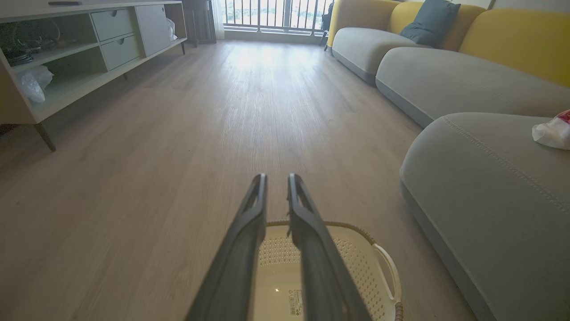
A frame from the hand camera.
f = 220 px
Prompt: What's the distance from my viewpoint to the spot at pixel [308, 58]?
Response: 2.60 metres

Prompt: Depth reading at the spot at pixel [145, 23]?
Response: 1.48 metres

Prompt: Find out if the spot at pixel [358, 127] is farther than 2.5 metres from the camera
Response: Nope

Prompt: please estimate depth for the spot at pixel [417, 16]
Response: 1.83 metres

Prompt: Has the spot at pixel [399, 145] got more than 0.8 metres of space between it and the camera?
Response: Yep

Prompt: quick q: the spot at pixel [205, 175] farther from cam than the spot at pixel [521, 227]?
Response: Yep

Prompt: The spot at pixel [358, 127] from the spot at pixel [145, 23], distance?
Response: 1.59 metres

